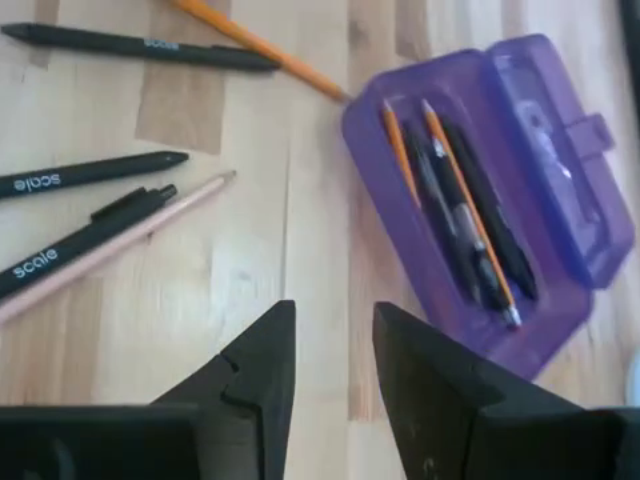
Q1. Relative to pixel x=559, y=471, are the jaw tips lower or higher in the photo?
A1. Higher

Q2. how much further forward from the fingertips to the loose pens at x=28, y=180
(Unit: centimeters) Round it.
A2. 9 centimeters

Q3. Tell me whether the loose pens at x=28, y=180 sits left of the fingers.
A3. Yes

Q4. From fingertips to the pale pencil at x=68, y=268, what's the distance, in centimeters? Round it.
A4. 14 centimeters

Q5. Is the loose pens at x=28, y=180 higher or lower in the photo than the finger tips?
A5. Higher

